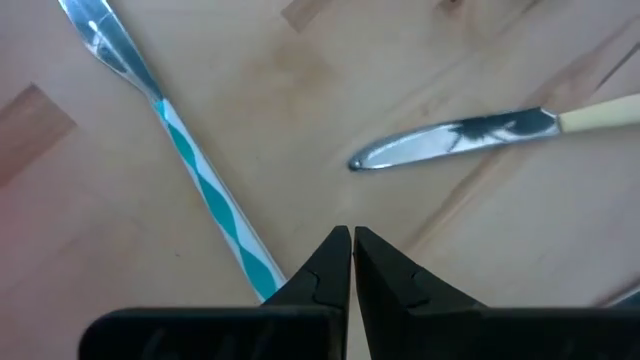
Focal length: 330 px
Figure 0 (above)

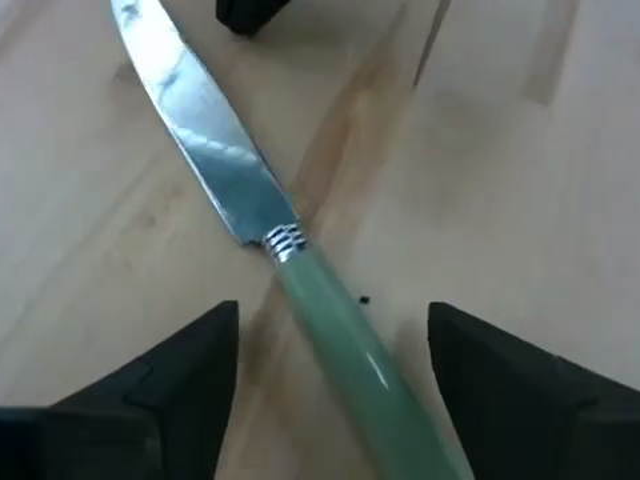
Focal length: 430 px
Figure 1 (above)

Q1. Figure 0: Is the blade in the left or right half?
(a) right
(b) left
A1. a

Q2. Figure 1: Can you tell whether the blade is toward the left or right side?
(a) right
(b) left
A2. b

